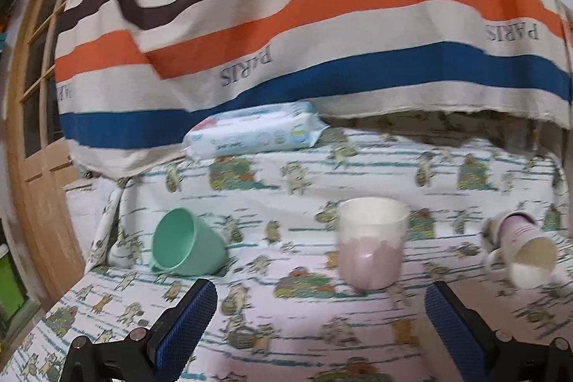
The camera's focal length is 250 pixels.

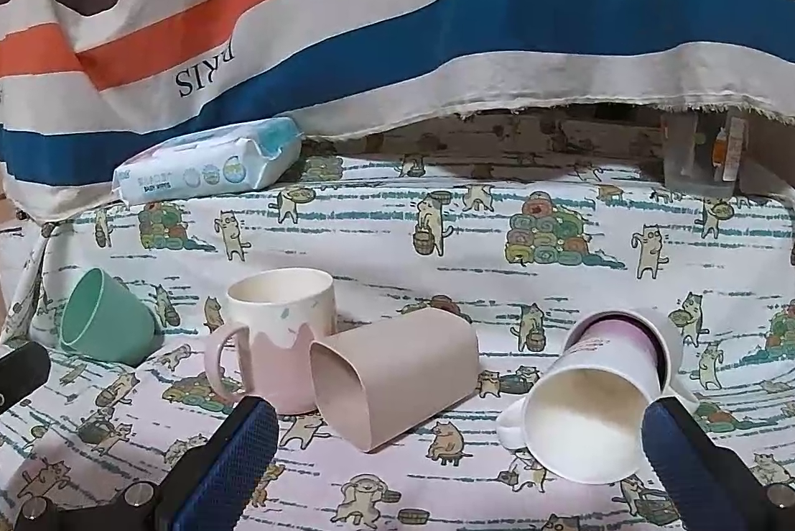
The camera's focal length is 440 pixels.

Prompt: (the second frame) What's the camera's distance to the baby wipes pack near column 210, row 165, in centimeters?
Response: 36.6 cm

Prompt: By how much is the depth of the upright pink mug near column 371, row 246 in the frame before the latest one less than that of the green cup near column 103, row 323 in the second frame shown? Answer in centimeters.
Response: 7.6 cm

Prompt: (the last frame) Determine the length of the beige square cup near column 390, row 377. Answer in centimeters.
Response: 12.3 cm

